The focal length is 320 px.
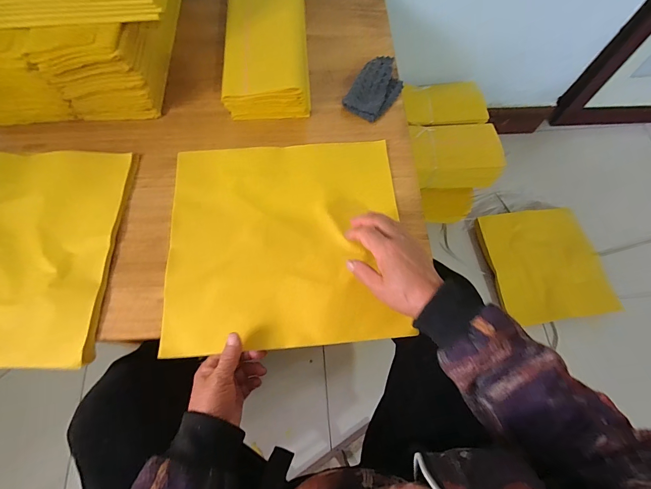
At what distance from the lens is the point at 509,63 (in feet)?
3.431

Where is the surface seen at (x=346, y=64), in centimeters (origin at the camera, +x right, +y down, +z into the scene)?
(3.7, -31.8, 57.1)

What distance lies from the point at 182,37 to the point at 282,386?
0.767 metres

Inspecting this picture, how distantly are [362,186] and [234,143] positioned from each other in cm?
21.5

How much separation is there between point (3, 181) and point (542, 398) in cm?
70.3

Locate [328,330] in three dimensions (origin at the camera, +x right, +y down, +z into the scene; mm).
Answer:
(3, 106, 397)

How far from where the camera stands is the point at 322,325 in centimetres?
40.0

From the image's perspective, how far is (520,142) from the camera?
137.8 centimetres

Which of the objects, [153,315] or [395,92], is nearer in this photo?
[153,315]

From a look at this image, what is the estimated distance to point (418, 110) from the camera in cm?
79.6

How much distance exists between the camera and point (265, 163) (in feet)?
1.595

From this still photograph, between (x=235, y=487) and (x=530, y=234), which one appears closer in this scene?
(x=235, y=487)

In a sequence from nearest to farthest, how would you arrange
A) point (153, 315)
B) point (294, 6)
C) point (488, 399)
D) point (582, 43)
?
point (488, 399) < point (153, 315) < point (294, 6) < point (582, 43)

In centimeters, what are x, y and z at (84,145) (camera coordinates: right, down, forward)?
(-37.3, -15.3, 49.9)

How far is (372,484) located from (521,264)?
2.520 feet

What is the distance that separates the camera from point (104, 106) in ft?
1.631

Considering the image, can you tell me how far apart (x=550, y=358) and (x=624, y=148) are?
123.6cm

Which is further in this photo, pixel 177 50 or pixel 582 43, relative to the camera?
pixel 582 43

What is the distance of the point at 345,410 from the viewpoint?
78.7cm

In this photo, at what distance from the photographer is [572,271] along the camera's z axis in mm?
872

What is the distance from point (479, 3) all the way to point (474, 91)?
46.7cm

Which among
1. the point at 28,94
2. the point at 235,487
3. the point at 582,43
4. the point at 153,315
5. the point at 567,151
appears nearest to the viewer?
the point at 235,487

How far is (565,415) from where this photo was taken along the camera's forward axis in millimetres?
264
